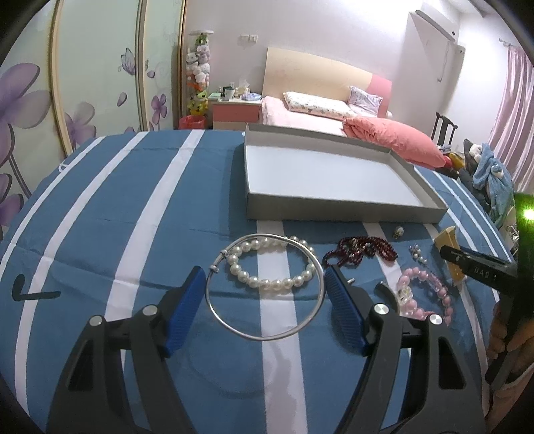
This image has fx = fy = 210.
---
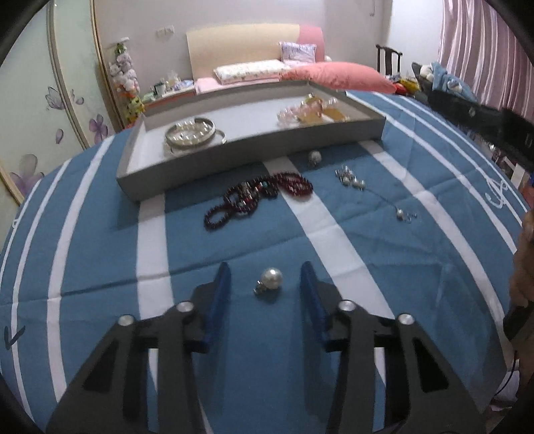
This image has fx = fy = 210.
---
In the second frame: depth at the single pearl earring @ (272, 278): 116 millimeters
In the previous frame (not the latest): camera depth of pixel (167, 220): 198 millimeters
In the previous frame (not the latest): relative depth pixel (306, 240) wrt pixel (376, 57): -1308 millimeters
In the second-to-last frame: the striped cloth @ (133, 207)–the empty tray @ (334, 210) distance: 229 millimeters
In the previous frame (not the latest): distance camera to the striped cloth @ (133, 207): 204 millimeters
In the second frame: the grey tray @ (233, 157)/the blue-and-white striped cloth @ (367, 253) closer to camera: The blue-and-white striped cloth
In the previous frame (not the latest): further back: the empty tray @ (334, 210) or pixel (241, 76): Pixel (241, 76)
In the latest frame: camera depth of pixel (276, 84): 328 millimeters
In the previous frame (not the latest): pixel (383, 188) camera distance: 304 millimeters
